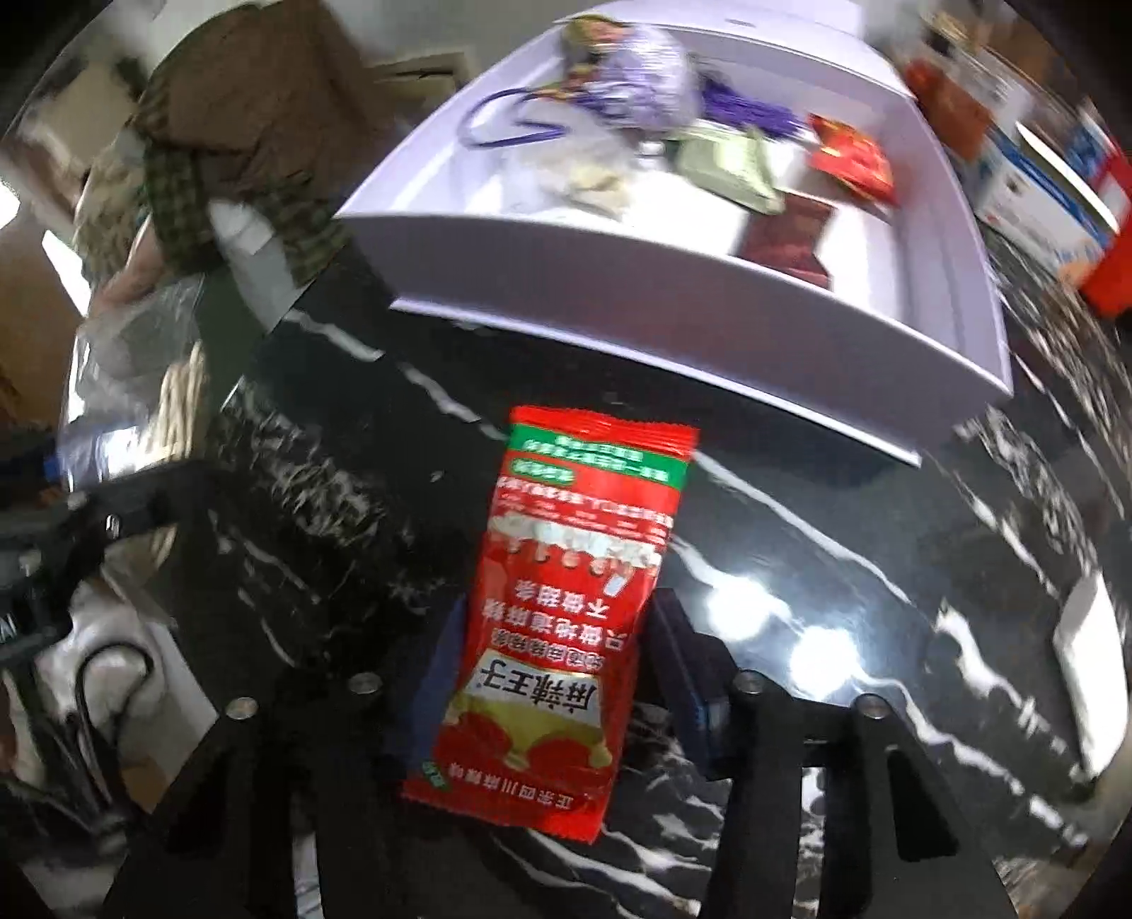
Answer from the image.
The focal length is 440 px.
How far back from the lens is the red snack packet at x=587, y=489?

Roughly 4 inches

